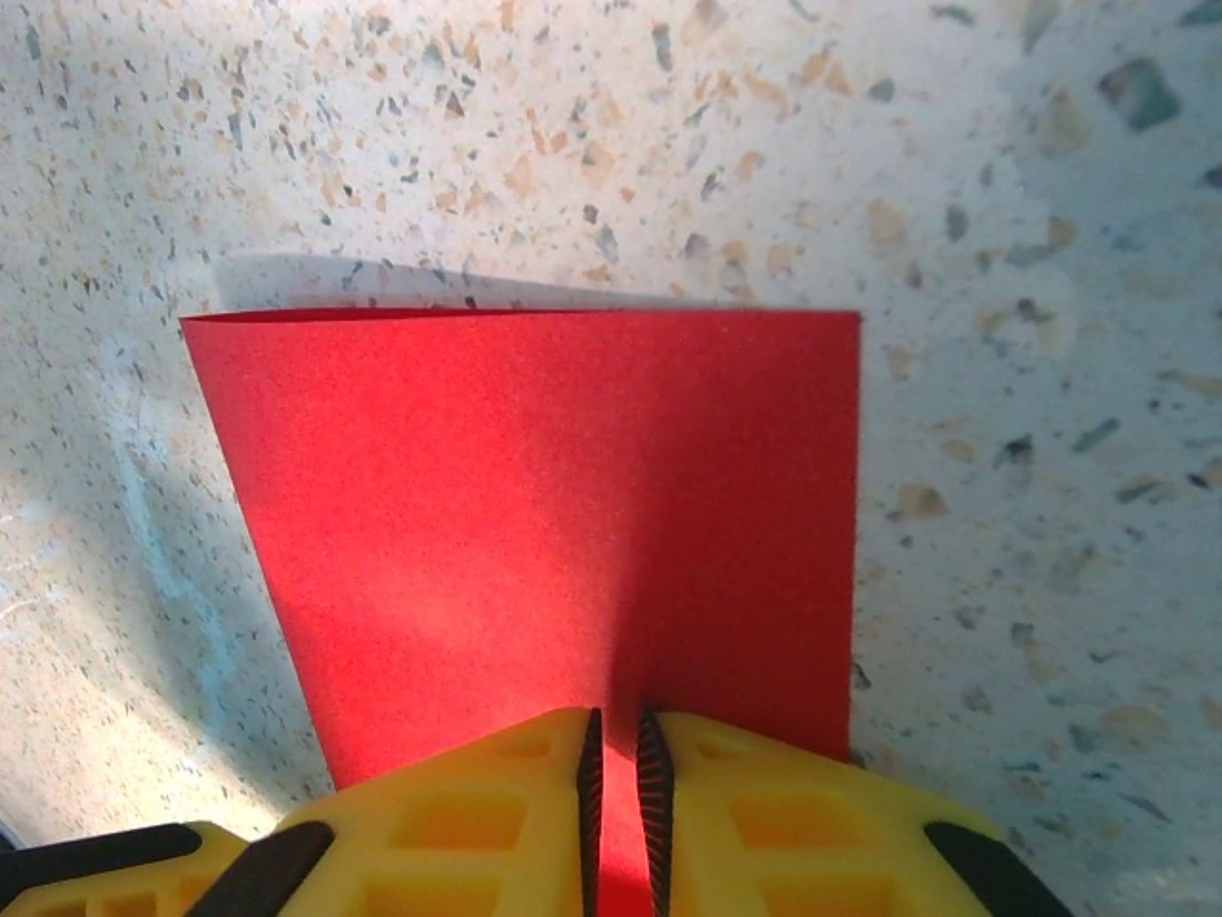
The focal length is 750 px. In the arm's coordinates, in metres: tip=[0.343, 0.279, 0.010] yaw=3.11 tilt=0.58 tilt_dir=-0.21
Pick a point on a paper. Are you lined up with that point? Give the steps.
Paper: pixel (554, 516)
Spot straight below the gripper: (631, 737)
Error right in the picture ≈ -0.009 m
Error up in the picture ≈ 0.030 m
Picture right, in the arm's axes = (cos(yaw), sin(yaw)) = (cos(3.11), sin(3.11)) = (-1.000, 0.032)
Picture up, in the arm's axes = (-sin(yaw), cos(yaw)) = (-0.032, -1.000)
Move = error right · picture right + error up · picture up = -0.009 · (-1.000, 0.032) + 0.030 · (-0.032, -1.000) = (0.008, -0.030) m
Target = tip + move = (0.343, 0.279) + (0.008, -0.030) = (0.351, 0.249) m
Distance to move = √(0.008² + (-0.030)²) = 0.031 m
Lined up (within 0.02 m)? 0.031 ≥ 0.02, so no
